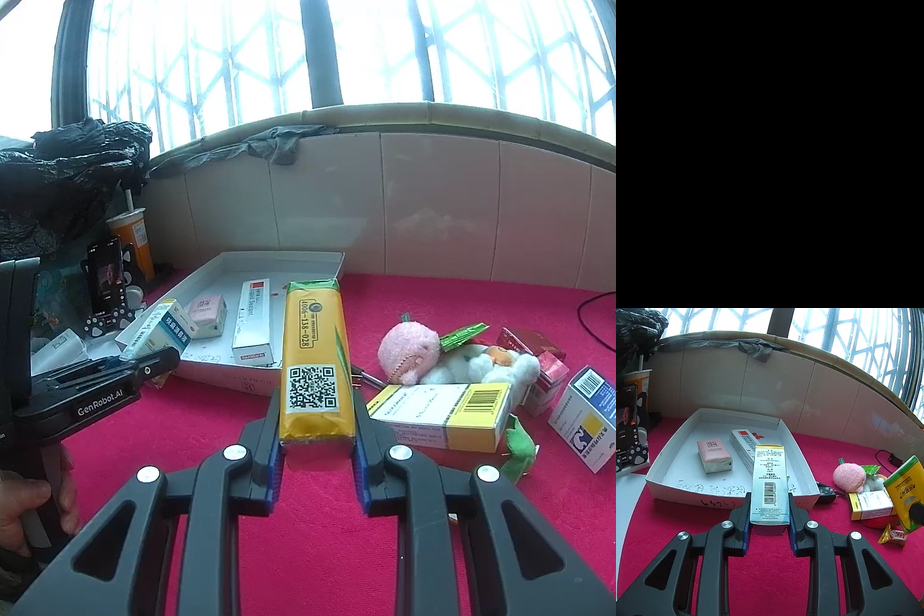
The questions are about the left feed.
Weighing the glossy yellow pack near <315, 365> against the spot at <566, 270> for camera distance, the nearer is the glossy yellow pack near <315, 365>.
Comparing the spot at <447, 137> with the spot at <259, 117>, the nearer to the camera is the spot at <447, 137>.
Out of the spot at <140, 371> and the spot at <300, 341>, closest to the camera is the spot at <300, 341>.
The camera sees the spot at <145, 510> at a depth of 4.8 centimeters.
